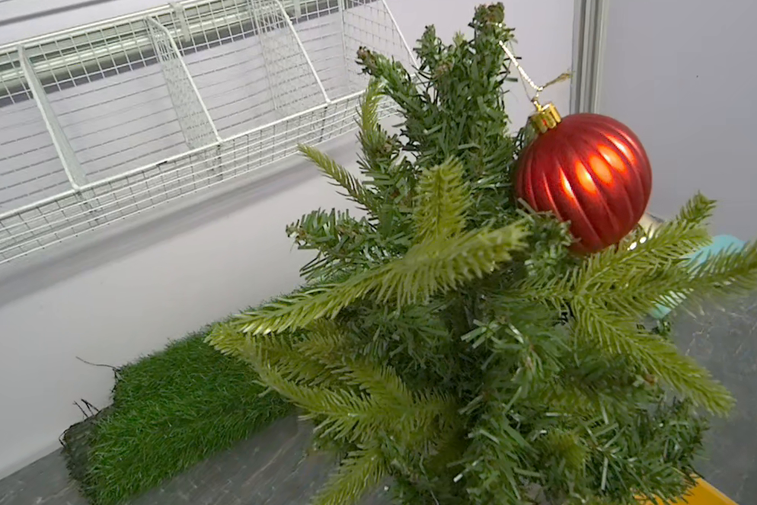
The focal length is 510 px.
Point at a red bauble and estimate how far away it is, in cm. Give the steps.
Pixel: (585, 177)
Endpoints: (534, 125), (636, 223)
Apparent size = sqrt((636 - 534)^2 + (223 - 125)^2) = 141 px
Actual size: about 5.7 cm
Depth = focal length * actual size / apparent size = 510 * 5.7 / 141 = 20.6 cm
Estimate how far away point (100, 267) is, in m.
0.590
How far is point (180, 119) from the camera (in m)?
0.569
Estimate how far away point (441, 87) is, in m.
0.235
